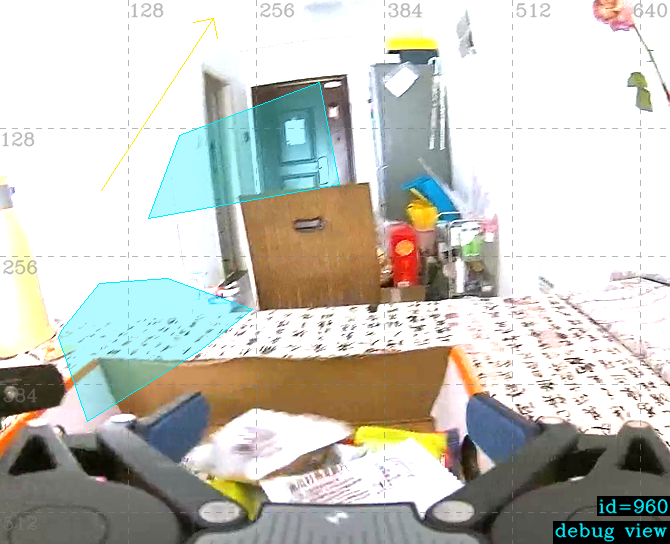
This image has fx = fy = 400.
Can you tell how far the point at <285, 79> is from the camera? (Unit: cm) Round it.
about 433 cm
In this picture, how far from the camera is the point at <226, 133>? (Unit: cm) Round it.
about 384 cm
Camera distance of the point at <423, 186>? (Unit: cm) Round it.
about 259 cm
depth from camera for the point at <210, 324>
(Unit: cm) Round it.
about 59 cm
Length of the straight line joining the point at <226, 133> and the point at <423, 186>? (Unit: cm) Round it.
about 228 cm
